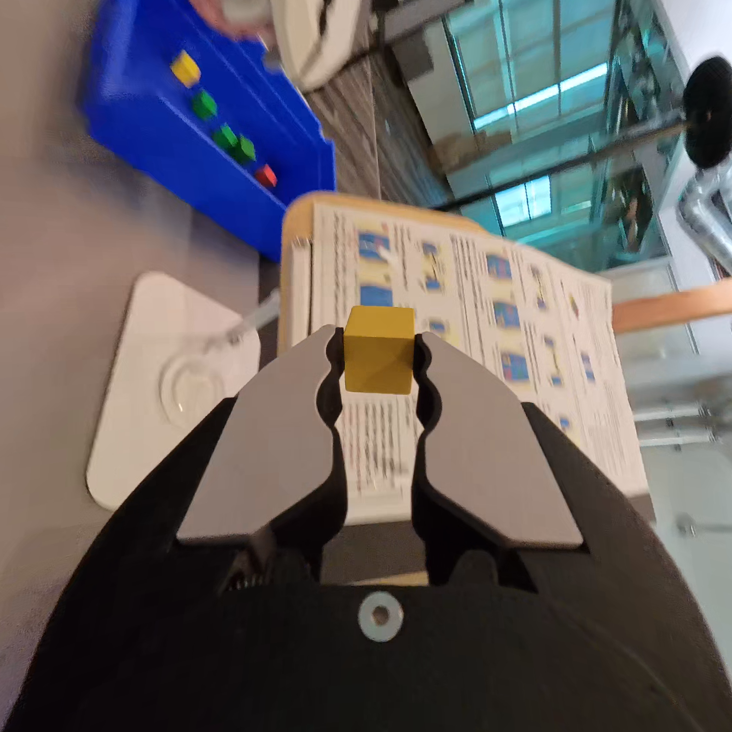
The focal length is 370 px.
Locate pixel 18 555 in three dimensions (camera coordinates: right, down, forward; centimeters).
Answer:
(-23.2, 12.6, 26.3)

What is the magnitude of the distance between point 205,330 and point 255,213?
15.4cm

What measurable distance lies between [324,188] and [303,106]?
109mm

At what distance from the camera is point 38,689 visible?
49mm

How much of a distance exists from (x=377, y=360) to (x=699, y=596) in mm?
4804

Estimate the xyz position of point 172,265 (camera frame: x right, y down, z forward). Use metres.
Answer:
(-0.208, -0.111, 0.407)

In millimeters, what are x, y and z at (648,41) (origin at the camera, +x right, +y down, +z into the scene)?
(2906, -3347, 3607)

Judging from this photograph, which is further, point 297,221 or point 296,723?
point 297,221

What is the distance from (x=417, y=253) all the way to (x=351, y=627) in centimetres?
35.2

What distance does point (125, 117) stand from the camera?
0.323m

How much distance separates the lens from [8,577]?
25.7 cm

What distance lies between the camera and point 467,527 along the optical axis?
6.7cm

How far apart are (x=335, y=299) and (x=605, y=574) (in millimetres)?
289

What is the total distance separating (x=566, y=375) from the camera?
0.393 metres

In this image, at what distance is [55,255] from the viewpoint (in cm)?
31.0

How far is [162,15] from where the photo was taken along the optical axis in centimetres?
41.0

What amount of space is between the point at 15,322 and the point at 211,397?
17.0cm

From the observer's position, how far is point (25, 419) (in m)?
0.277

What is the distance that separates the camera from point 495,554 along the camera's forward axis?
0.064 m
